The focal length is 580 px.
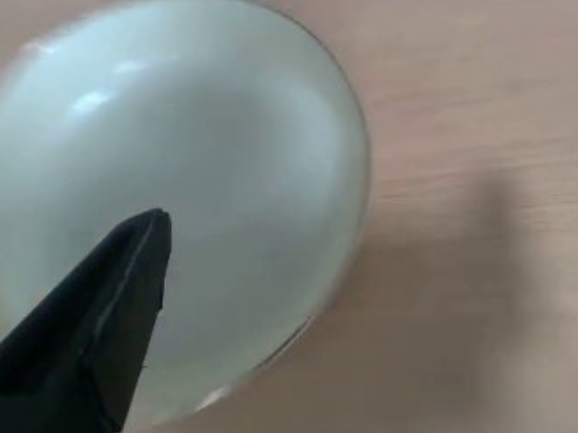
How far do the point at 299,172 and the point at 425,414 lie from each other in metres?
0.100

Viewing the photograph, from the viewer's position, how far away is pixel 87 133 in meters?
0.266

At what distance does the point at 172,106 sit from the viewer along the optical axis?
0.255 metres

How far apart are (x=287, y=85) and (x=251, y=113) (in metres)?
0.019

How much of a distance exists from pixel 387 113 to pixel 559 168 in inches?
2.75

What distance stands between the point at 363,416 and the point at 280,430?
28mm

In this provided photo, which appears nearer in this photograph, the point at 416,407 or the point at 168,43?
the point at 416,407

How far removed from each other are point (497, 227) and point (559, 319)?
0.039m

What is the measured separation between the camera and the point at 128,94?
0.265 meters

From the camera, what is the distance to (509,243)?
19.8 centimetres

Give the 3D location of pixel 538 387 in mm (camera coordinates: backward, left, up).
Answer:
(-176, -79, -55)

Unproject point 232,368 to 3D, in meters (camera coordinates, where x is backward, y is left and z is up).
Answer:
(-0.205, 0.019, -0.054)

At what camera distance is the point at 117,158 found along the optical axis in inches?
10.08

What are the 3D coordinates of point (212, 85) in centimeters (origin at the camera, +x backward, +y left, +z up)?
(-25.2, 3.1, 5.5)

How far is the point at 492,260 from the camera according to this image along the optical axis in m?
0.197

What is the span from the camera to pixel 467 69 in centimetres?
23.3

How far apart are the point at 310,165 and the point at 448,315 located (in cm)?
7.7

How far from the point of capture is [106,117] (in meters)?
0.266

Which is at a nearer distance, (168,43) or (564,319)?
(564,319)

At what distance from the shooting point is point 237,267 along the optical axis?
22.1 cm
